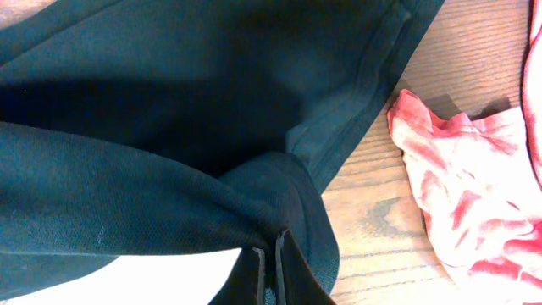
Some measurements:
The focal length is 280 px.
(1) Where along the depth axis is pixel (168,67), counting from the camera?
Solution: approx. 21 cm
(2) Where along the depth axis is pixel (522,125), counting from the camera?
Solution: approx. 25 cm
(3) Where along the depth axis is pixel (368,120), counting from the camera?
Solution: approx. 24 cm
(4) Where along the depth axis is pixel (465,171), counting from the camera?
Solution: approx. 24 cm
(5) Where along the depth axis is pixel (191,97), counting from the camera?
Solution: approx. 22 cm
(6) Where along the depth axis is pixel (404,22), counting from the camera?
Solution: approx. 23 cm
